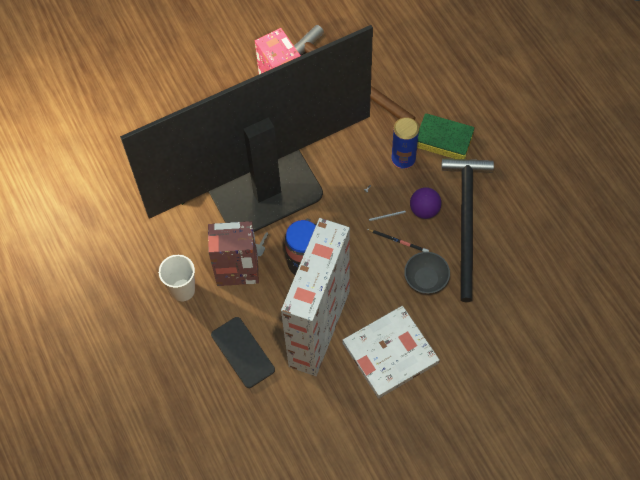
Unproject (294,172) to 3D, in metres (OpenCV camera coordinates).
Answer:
(-0.055, -0.147, 2.493)

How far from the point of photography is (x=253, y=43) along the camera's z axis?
265.4 centimetres

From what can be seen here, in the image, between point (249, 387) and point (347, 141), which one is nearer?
point (249, 387)

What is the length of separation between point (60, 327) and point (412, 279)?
0.732 metres

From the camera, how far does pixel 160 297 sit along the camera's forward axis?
93.81 inches

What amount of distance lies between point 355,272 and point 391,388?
0.884ft

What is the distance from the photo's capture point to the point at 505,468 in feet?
7.260

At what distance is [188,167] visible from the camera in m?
2.253

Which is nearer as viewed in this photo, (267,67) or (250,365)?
(250,365)

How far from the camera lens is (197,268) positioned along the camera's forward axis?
2.410m

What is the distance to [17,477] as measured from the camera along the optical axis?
2225mm

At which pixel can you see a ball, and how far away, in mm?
(425,203), 2394 mm

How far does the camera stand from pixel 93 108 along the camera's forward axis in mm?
2587

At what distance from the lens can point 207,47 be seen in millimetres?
2652

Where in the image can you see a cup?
[178,276]

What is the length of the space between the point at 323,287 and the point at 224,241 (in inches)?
11.31

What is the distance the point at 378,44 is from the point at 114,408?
102.3cm

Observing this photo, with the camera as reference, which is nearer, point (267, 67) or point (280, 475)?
point (280, 475)

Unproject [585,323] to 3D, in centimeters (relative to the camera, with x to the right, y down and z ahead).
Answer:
(54.1, 17.0, 233.8)
